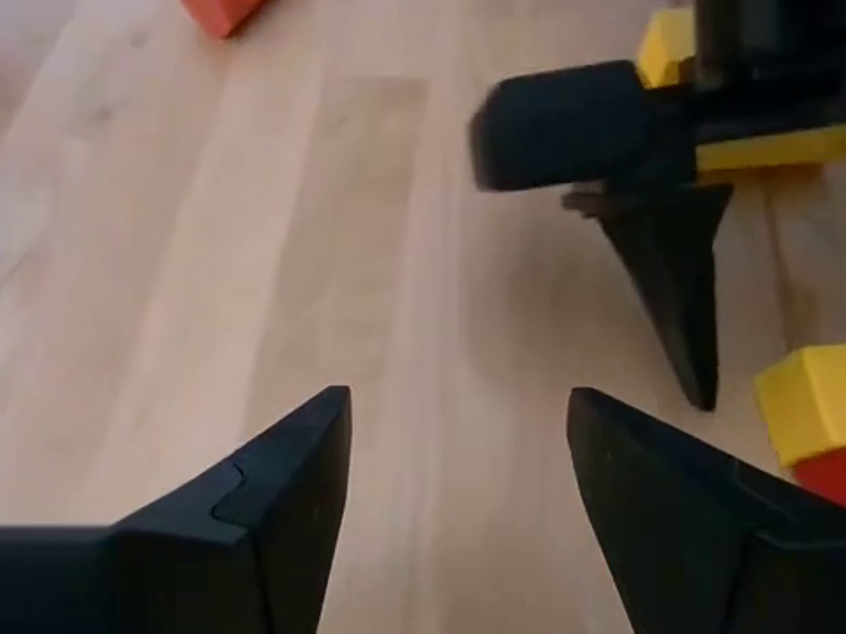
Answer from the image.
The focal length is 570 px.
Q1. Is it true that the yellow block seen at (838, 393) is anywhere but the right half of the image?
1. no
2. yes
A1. 1. no

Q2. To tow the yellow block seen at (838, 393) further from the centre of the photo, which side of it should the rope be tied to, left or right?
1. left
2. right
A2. 2. right

